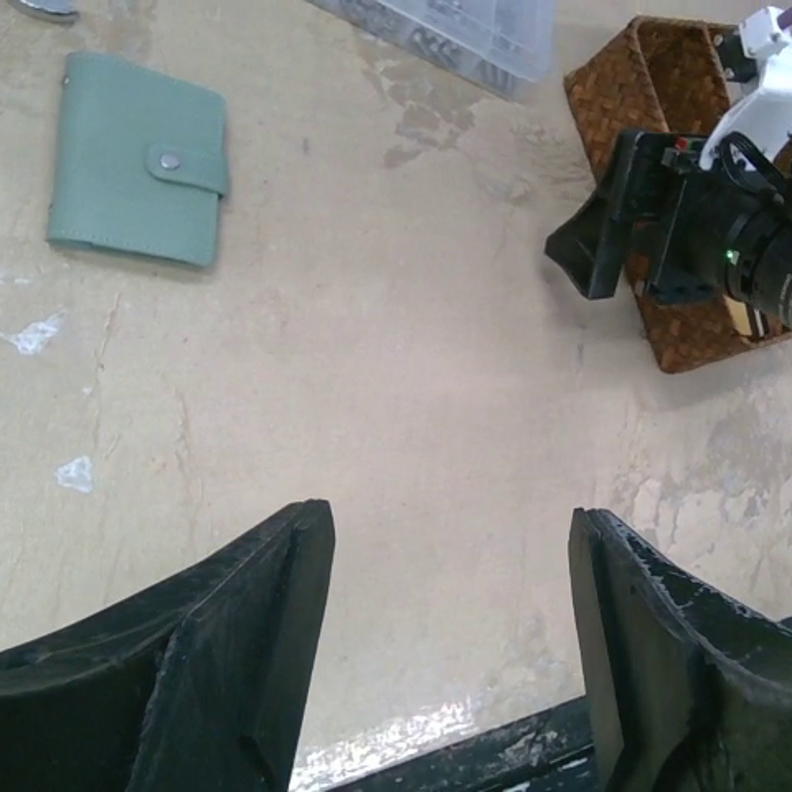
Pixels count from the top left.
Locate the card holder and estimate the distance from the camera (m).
(137, 160), 0.37 metres
